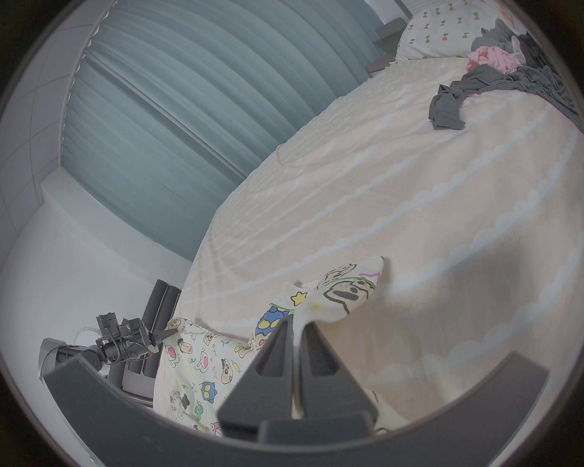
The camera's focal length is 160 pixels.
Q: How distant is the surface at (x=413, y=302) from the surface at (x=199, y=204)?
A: Roughly 1787 mm.
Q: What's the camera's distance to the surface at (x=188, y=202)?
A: Roughly 1454 mm.
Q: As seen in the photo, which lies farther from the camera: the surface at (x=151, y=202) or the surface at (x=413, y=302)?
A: The surface at (x=151, y=202).
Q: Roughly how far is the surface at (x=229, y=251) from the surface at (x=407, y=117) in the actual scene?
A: Roughly 589 mm.
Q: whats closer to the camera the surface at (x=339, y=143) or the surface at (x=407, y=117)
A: The surface at (x=407, y=117).
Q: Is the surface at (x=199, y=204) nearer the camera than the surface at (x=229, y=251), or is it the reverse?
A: The surface at (x=229, y=251).
